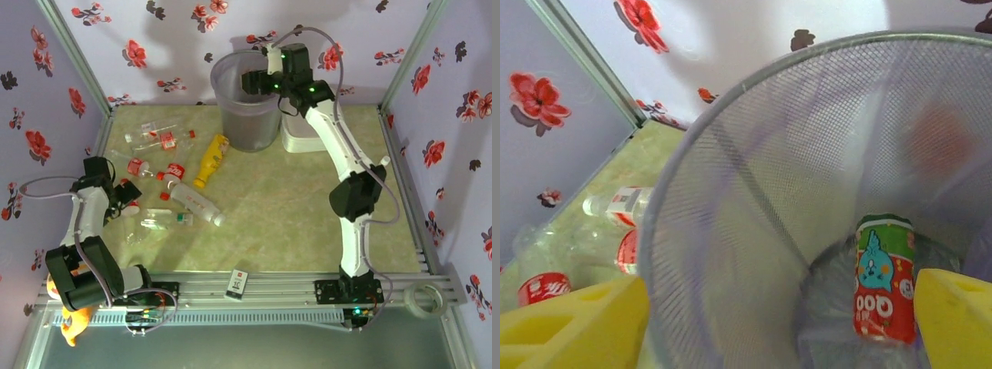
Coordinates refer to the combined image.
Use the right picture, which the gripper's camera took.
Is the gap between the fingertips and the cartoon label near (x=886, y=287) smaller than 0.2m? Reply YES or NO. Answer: NO.
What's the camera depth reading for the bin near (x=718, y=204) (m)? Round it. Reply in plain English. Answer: The distance from the camera to the bin near (x=718, y=204) comes out to 0.26m.
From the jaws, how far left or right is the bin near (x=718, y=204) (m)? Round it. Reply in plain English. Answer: I need to move sideways to line up with the bin near (x=718, y=204), and the move is 0.04m left.
